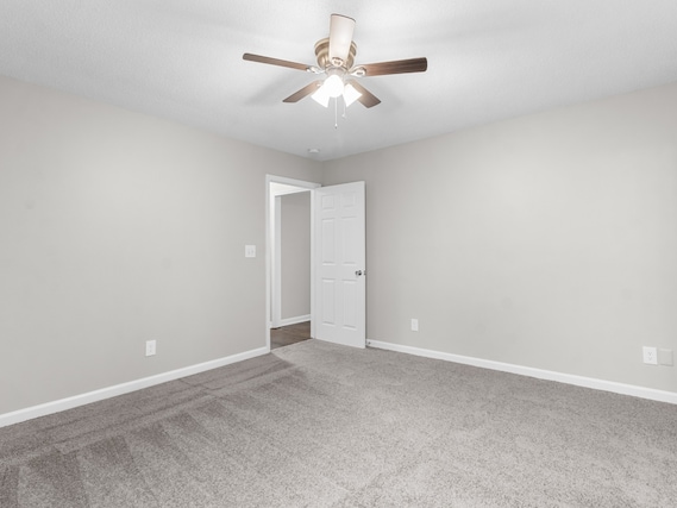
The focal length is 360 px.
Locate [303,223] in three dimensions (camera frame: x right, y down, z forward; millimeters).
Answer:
(-606, -547, 6412)

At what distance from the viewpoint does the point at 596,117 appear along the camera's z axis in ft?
9.94

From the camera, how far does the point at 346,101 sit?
2.30 meters

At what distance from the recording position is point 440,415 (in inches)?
101

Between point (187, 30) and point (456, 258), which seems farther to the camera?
point (456, 258)

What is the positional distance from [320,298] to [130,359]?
2.36 meters

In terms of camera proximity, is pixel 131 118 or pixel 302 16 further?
pixel 131 118

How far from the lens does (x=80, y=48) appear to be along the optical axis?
7.30 feet

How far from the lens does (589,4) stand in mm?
1856

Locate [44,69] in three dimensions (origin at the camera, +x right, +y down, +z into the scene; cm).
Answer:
(-199, -125, 248)

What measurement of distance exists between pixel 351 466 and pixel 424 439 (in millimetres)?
542

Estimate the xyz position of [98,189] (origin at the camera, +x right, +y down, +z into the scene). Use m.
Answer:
(-1.96, -0.52, 2.98)

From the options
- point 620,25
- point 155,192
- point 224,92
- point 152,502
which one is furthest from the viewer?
point 155,192

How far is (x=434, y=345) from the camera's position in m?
3.99

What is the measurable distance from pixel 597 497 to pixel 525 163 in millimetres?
2680

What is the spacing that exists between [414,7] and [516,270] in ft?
8.22

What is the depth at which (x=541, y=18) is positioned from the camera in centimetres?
196

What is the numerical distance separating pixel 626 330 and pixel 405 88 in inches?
103

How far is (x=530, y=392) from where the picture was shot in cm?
299

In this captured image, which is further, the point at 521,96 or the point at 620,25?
the point at 521,96

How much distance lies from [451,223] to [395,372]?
1660 millimetres

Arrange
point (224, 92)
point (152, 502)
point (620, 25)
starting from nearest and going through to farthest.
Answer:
point (152, 502)
point (620, 25)
point (224, 92)

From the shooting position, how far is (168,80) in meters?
2.64
